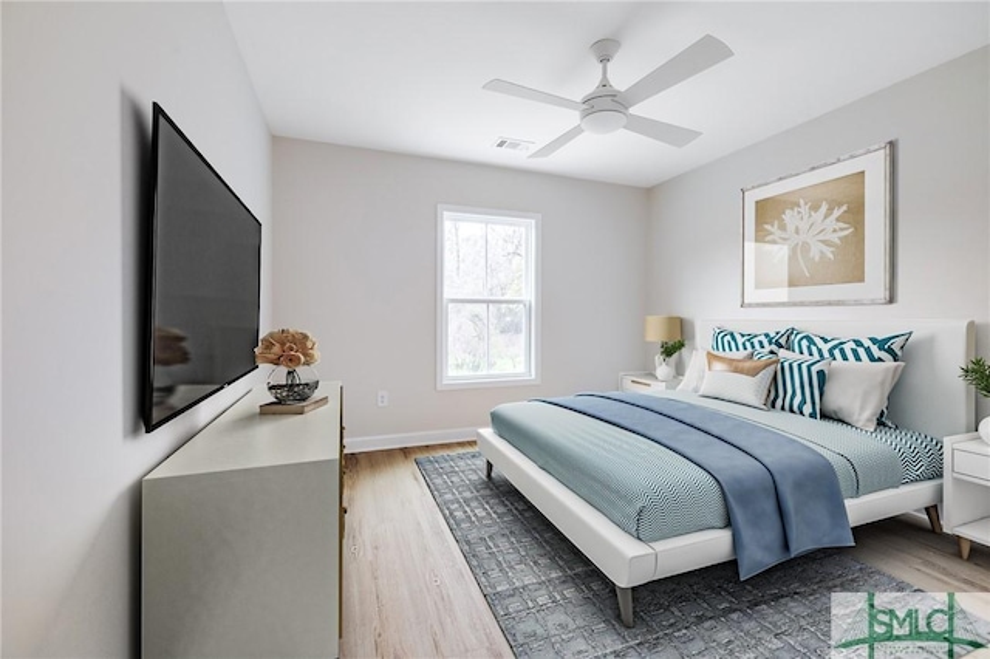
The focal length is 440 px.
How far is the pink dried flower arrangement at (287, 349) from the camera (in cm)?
187.8
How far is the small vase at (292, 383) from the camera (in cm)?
189.4
